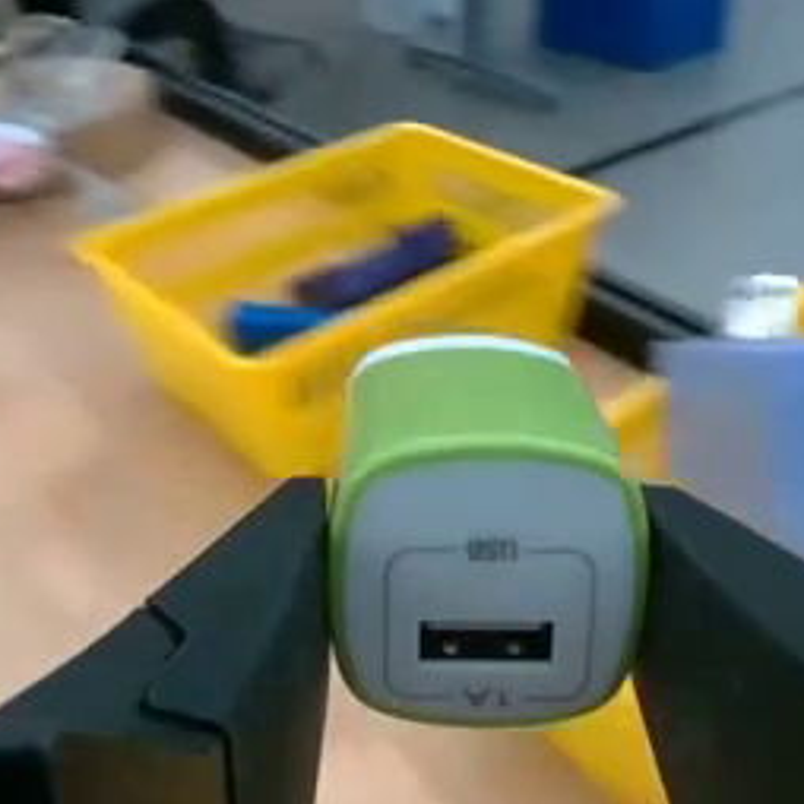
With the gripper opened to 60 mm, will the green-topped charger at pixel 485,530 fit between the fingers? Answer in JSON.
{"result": true}
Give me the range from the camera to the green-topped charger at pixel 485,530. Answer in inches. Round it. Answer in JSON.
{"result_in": 4}
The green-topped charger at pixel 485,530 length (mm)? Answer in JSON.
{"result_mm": 41}
